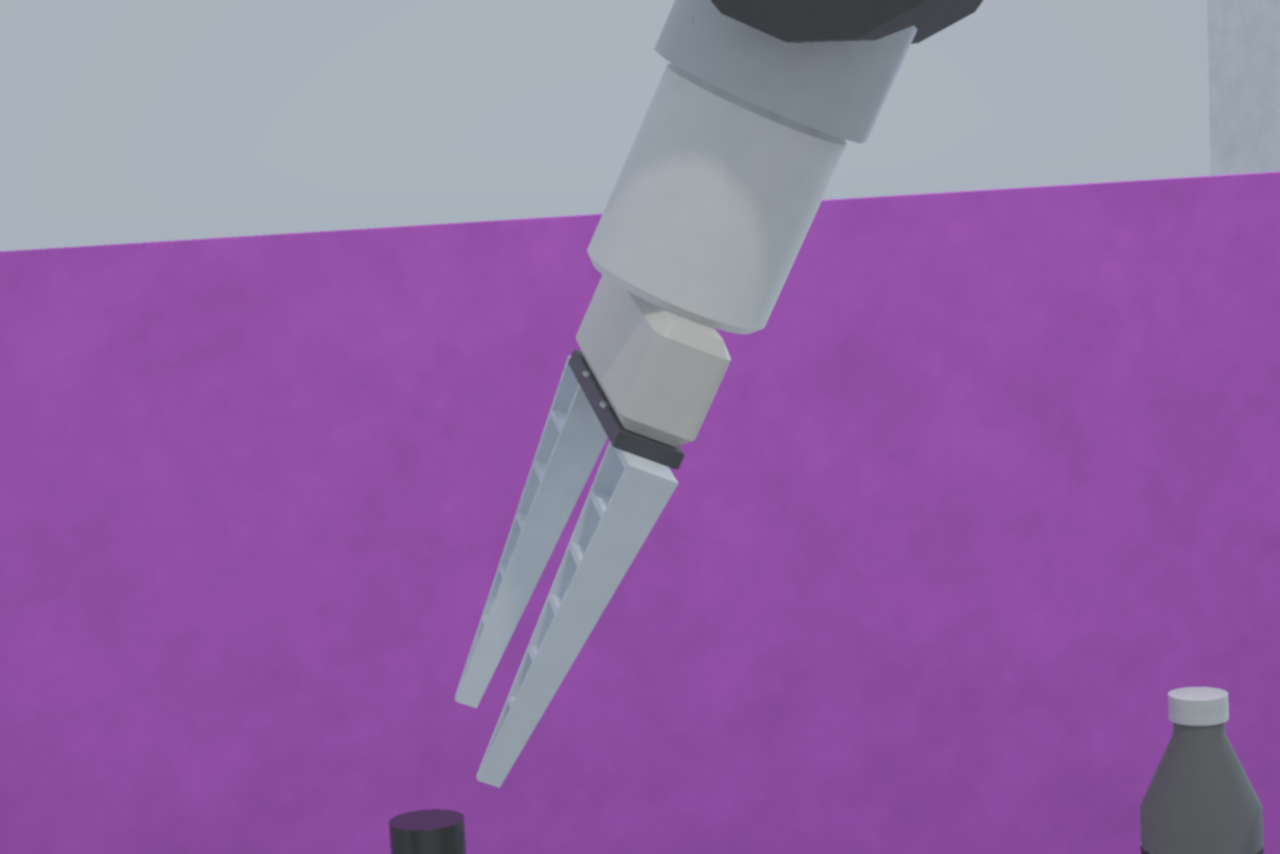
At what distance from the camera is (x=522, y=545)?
87.3cm

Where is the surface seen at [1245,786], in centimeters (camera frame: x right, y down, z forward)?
(30.8, 18.3, 127.8)

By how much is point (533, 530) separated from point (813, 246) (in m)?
0.67

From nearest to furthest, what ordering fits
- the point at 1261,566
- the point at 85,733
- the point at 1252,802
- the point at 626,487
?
the point at 626,487 < the point at 1252,802 < the point at 85,733 < the point at 1261,566

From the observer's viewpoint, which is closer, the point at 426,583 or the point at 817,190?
the point at 817,190

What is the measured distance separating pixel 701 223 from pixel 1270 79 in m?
5.59

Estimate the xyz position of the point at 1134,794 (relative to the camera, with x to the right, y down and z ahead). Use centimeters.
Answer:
(31.8, 23.6, 161.7)

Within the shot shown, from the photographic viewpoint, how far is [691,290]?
2.593ft

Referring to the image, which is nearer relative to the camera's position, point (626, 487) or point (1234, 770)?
point (626, 487)

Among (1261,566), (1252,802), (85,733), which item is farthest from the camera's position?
(1261,566)

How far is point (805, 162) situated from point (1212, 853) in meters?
0.61

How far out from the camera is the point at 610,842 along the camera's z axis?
1.51m

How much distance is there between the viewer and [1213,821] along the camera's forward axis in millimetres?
1264

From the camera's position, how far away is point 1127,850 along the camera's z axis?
1.62 meters

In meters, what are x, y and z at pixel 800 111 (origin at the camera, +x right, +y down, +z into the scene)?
(0.049, -0.097, 0.773)

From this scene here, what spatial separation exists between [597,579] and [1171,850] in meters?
0.58

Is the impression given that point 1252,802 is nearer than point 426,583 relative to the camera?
Yes

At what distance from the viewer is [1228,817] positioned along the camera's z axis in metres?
1.26

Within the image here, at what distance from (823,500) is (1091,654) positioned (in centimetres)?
21.1

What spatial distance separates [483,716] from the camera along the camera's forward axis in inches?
58.38

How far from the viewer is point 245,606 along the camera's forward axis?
143.4 cm

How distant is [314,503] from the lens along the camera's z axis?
1.44 metres

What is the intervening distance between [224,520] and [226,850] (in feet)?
0.63
